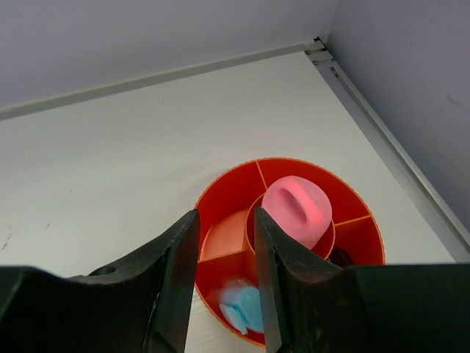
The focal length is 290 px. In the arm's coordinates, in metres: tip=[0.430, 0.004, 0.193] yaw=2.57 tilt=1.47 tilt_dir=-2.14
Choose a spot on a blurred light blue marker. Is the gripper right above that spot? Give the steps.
Blurred light blue marker: pixel (246, 307)
Where the gripper would land: (231, 269)
Gap right in the image ~ 0.011 m
Gap up in the image ~ -0.028 m
Image right, in the arm's axes = (cos(yaw), sin(yaw)) = (cos(2.57), sin(2.57)) = (-0.841, 0.541)
Image up, in the arm's axes = (-sin(yaw), cos(yaw)) = (-0.541, -0.841)
Move = gap right * image right + gap up * image up = 0.011 * (-0.841, 0.541) + (-0.028) * (-0.541, -0.841) = (0.006, 0.029) m
Target = tip + move = (0.430, 0.004) + (0.006, 0.029) = (0.436, 0.033) m
Length of the move = sqrt(0.006**2 + 0.029**2) = 0.030 m
Lined up (within 0.02 m)? 0.030 >= 0.02, so no
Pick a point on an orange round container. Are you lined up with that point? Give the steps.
Orange round container: pixel (221, 187)
Where the gripper would land: (231, 269)
Gap right in the image ~ -0.010 m
Gap up in the image ~ 0.071 m
Image right, in the arm's axes = (cos(yaw), sin(yaw)) = (cos(2.57), sin(2.57)) = (-0.841, 0.541)
Image up, in the arm's axes = (-sin(yaw), cos(yaw)) = (-0.541, -0.841)
Move = gap right * image right + gap up * image up = -0.010 * (-0.841, 0.541) + 0.071 * (-0.541, -0.841) = (-0.030, -0.065) m
Target = tip + move = (0.430, 0.004) + (-0.030, -0.065) = (0.400, -0.061) m
Length of the move = sqrt((-0.030)**2 + (-0.065)**2) = 0.072 m
Lined up (within 0.02 m)? 0.072 >= 0.02, so no
